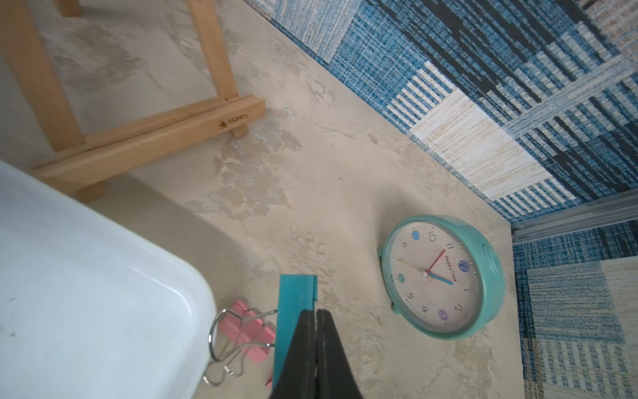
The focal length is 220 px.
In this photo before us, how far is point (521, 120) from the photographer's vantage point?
1.294ft

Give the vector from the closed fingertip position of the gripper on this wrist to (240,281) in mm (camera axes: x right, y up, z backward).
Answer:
(-78, -31, -138)

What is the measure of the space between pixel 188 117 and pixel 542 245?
2.313ft

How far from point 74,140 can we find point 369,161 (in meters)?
0.351

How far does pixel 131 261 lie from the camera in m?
0.198

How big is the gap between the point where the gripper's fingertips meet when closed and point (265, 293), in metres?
0.160

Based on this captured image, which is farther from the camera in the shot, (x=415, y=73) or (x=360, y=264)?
(x=415, y=73)

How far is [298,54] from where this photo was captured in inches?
15.97

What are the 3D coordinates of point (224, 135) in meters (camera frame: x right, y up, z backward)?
(-0.116, 0.074, -0.285)

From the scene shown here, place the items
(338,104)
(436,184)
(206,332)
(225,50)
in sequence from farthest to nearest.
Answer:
(436,184), (338,104), (225,50), (206,332)

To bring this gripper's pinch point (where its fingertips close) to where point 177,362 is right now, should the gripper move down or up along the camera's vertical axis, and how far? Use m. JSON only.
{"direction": "down", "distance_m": 0.079}

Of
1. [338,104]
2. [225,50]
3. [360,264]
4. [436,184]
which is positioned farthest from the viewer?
[436,184]

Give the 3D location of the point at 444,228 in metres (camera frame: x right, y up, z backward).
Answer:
(0.134, -0.030, -0.233)

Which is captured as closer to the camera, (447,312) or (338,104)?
(447,312)

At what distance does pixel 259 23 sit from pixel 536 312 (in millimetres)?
727

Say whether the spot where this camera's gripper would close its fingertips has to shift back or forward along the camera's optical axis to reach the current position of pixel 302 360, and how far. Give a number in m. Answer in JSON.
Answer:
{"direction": "back", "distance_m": 0.028}

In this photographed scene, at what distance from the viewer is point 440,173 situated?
1.516 ft

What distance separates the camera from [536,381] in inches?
15.09

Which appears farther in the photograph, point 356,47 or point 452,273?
point 356,47

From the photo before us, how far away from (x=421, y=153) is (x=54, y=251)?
1.731ft

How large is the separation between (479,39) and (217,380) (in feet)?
1.730

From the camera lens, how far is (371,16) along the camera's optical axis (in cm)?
37.2

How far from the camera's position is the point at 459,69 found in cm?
37.8

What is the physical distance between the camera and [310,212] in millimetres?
299

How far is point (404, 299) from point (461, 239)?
0.108 m

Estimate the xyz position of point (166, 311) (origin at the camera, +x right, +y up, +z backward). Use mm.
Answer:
(-131, -94, -197)

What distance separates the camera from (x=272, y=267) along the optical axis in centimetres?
25.2
